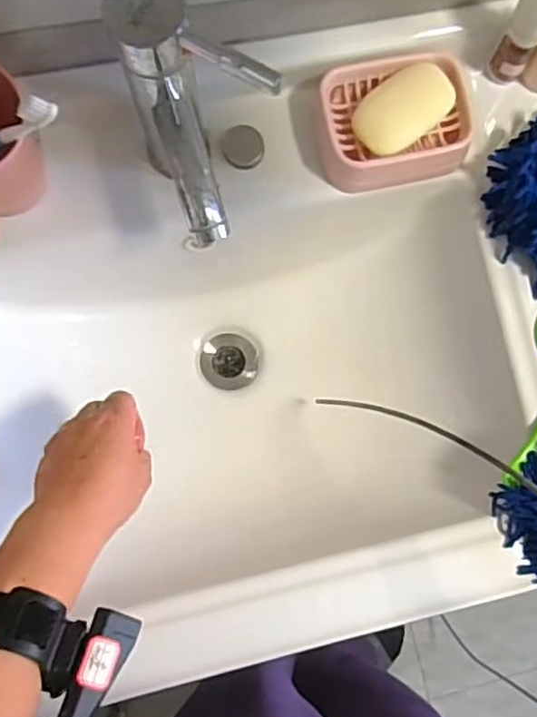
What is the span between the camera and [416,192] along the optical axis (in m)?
0.614

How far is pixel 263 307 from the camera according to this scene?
0.690m

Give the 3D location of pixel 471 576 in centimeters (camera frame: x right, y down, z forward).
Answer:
(16.4, 17.6, 50.9)

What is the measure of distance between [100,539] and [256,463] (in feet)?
0.851

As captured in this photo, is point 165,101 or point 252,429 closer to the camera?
point 165,101

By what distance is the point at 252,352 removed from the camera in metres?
0.698

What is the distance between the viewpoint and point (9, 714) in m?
0.344

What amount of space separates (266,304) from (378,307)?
0.379 ft

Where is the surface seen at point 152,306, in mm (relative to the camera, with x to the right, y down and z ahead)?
(-112, -49, 672)

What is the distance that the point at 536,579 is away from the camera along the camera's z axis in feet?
1.675

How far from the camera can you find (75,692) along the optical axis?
0.376 meters

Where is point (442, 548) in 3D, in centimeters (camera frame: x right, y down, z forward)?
(14.3, 15.6, 52.2)

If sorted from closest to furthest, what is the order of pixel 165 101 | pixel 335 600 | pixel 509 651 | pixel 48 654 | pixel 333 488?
1. pixel 48 654
2. pixel 165 101
3. pixel 335 600
4. pixel 333 488
5. pixel 509 651

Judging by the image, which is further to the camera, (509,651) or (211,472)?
(509,651)

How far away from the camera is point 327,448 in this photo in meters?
0.656

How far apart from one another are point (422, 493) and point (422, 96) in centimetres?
34.7

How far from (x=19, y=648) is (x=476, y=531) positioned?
0.350 meters

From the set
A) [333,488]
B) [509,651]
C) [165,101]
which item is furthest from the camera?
[509,651]

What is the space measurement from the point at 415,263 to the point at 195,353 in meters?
0.235

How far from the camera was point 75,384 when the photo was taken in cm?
65.3

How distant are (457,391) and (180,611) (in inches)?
12.25

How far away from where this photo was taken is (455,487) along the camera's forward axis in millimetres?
566

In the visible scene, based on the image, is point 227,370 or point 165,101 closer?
point 165,101
